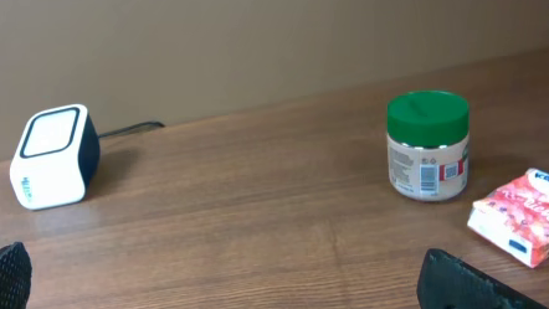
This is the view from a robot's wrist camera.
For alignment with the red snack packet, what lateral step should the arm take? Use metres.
right: 0.226 m
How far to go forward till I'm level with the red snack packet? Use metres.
0.166 m
